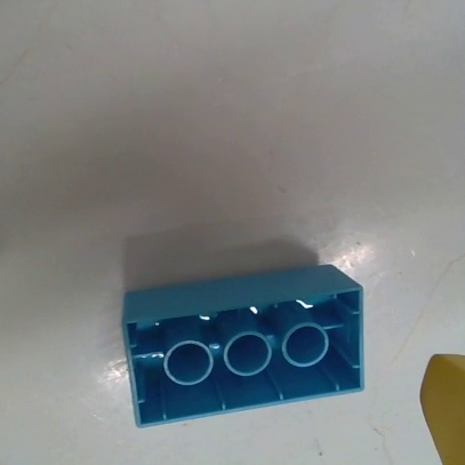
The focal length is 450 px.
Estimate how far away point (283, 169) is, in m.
0.133
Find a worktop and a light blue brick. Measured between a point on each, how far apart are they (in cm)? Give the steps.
Worktop: pixel (165, 111), depth ≈ 12.6 cm
Light blue brick: pixel (245, 345), depth ≈ 12.3 cm
Offset in the image plane ≈ 6.9 cm
Depth offset = 12.6 − 12.3 = 0.3 cm
Total distance = √(offset in the image plane² + depth offset²) = √(6.9² + 0.3²) = 6.9 cm
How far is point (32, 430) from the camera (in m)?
0.141
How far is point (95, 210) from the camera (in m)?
0.129
